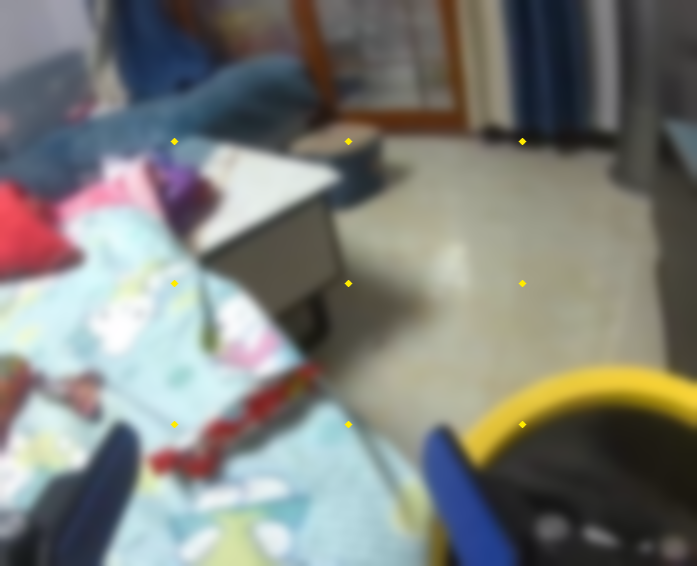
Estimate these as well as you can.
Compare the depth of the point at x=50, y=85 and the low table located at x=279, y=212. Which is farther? the point at x=50, y=85
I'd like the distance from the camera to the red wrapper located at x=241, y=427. 0.23 m
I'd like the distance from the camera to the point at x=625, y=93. 1.35 m
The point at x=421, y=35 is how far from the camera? 2.07 m
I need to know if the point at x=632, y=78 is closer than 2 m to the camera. yes
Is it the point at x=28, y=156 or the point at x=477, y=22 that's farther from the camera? the point at x=28, y=156
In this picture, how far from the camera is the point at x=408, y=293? 1.24 m
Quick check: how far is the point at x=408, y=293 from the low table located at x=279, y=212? 0.52 m
